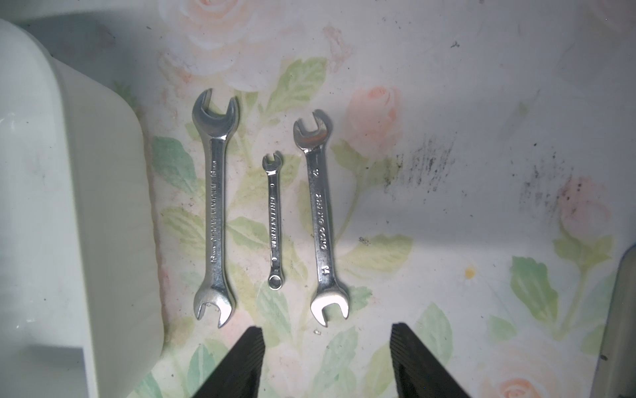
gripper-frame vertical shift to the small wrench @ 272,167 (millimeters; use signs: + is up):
34
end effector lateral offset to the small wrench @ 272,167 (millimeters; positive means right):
-38
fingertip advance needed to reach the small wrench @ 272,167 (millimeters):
105
